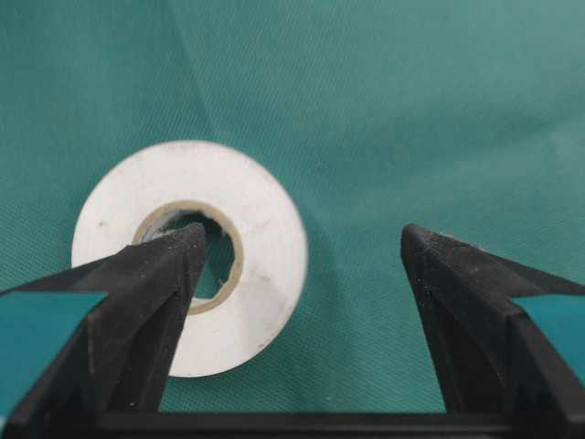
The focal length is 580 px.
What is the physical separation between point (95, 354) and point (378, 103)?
0.139 meters

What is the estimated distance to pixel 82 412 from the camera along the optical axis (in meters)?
0.091

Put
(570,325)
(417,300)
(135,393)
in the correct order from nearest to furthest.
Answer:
(570,325), (135,393), (417,300)

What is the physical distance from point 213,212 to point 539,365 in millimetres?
112

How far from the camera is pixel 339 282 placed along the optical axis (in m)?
0.198

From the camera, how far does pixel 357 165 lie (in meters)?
0.201

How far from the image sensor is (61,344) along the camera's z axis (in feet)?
0.294

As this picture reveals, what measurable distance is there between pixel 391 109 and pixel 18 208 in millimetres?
138

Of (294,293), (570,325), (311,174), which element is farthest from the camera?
(311,174)

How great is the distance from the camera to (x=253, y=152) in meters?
0.204

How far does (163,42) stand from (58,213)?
72 mm

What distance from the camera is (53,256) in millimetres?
208

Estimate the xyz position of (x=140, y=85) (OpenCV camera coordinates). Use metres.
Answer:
(-0.052, -0.047, 0.209)

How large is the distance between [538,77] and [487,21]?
2.6cm

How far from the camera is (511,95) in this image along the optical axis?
19.7 cm

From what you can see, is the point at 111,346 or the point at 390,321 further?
the point at 390,321

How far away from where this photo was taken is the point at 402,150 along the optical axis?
20.0cm

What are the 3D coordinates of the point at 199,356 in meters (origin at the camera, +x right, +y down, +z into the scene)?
(-0.026, 0.043, 0.181)

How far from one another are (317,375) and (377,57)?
11.1 cm

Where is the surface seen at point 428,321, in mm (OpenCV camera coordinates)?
(36, 26, 143)

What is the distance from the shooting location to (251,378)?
0.651ft

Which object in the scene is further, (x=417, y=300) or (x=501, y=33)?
(x=501, y=33)

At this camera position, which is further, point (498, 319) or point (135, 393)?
point (135, 393)
